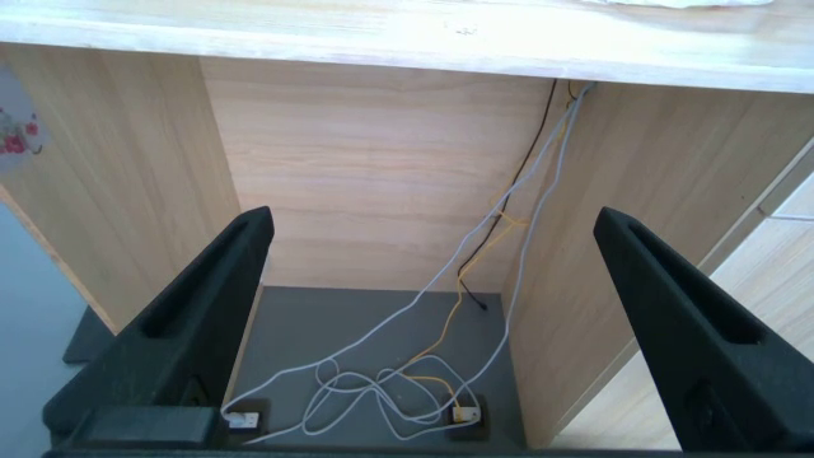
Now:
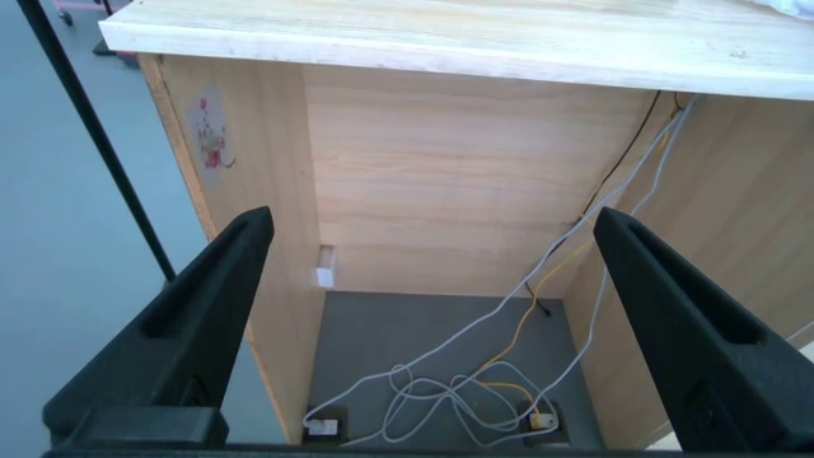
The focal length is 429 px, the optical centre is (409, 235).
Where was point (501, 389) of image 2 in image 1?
[426, 383]
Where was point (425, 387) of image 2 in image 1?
[350, 380]
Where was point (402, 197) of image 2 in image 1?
[321, 191]
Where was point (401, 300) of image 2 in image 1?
[337, 295]
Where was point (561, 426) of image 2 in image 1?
[483, 420]
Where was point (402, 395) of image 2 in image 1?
[326, 388]
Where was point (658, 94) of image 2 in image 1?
[554, 84]
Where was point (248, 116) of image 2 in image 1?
[85, 103]
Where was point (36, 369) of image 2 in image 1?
out of view
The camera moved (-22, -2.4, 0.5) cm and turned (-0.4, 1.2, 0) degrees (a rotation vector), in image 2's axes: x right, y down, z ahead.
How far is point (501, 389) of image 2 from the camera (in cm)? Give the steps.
Same point in image 1: (426, 383)
Lens distortion: small
With the camera's turn undone = (426, 383) rotated by (0.4, -1.2, 0) degrees = (417, 380)
Parallax in x = 417 - 501 = -84 px
Pixels from centre = 417 - 409 = 8 px
Depth = (focal length * move right - pixels from centre * move ahead) / parallax = (429 * (-22) - 8 * 0.5) / (-84) = (-9438 - 4) / (-84) = -9442 / (-84) = 112.4 cm
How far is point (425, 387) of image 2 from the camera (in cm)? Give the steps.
Same point in image 1: (350, 380)
Lens distortion: small
With the camera's turn undone = (350, 380) rotated by (0.4, -1.2, 0) degrees = (341, 377)
Parallax in x = 341 - 425 = -84 px
Pixels from centre = 341 - 409 = -68 px
Depth = (focal length * move right - pixels from centre * move ahead) / parallax = (429 * (-22) - (-68) * 0.5) / (-84) = (-9438 - (-34)) / (-84) = -9404 / (-84) = 112.0 cm
